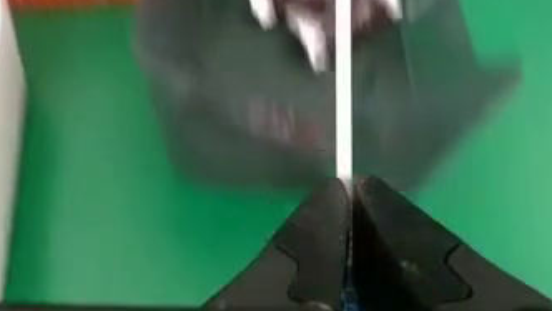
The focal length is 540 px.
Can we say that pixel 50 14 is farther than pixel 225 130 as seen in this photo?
Yes

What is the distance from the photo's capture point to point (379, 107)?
18.4cm

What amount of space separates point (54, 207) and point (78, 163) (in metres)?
0.023

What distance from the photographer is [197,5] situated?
0.296 metres

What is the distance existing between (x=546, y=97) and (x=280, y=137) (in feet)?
0.588

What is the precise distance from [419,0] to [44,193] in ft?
0.701

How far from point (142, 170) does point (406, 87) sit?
0.468ft

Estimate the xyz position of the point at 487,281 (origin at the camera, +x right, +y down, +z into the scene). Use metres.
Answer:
(0.025, 0.015, 0.065)

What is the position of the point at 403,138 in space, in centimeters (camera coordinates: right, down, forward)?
(4.7, -0.6, 20.0)

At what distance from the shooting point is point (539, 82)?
30.2cm

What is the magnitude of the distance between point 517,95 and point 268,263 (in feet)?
0.872

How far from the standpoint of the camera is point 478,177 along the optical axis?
10.27 inches

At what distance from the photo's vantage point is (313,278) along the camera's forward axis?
0.066 metres

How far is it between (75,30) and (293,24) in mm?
117

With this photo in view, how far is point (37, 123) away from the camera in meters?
0.249

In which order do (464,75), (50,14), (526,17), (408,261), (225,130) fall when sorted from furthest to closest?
(526,17) → (50,14) → (464,75) → (225,130) → (408,261)

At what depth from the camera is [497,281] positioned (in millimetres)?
65

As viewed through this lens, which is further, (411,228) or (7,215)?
(7,215)

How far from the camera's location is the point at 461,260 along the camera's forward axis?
70 millimetres

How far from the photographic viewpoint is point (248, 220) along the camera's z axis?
0.234m

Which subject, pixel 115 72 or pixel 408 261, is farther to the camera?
pixel 115 72

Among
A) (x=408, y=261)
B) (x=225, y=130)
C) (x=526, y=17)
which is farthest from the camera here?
(x=526, y=17)

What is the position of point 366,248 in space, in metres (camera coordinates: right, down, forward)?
(0.014, 0.014, 0.086)
